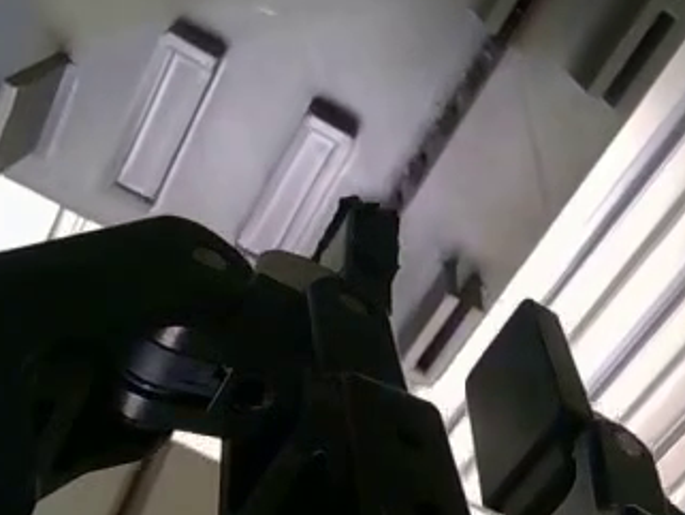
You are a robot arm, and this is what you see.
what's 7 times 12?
it's 84
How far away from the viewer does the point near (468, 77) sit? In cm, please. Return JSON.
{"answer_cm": 26.5}
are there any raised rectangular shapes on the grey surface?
yes, there are several raised rectangular shapes on it.
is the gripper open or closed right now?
it's open, with a clear gap between the fingers.
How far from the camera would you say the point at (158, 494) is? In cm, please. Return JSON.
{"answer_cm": 51.0}
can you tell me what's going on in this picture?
a dark mechanical gripper fills the lower part of the view, in front of a grey surface with long rectangular shapes and a dark seam. off to the right there's a bright area with pale stripes. the view is tilted and a bit blurry.
